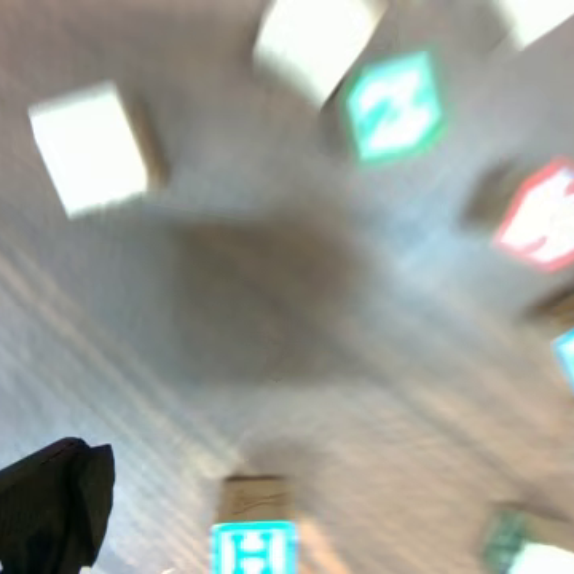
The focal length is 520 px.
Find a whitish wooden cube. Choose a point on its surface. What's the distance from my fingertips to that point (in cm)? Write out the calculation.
Where the fingertips would meet: at (343, 471), depth ~ 9.5 cm
Whitish wooden cube: at (93, 145), depth ~ 17.2 cm
Ahead = object depth - fingertip depth = 17.2 - 9.5 = 7.7 cm
Right of the fingertips ~ -8.4 cm
Down from the fingertips ~ -8.1 cm
Straight-line distance = sqrt(ahead**2 + right**2 + down**2) = sqrt(7.7**2 + (-8.4)**2 + (-8.1)**2) = 14.0 cm
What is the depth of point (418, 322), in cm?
23.0
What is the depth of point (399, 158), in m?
0.215
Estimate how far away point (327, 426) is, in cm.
23.3
